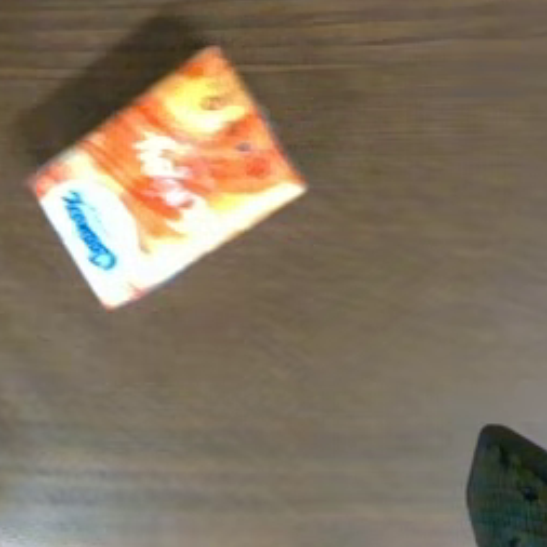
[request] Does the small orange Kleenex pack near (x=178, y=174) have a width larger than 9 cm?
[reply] nope
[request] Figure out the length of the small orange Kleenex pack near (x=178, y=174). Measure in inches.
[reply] about 2.9 in
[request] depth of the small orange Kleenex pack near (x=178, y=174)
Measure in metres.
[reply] about 0.215 m
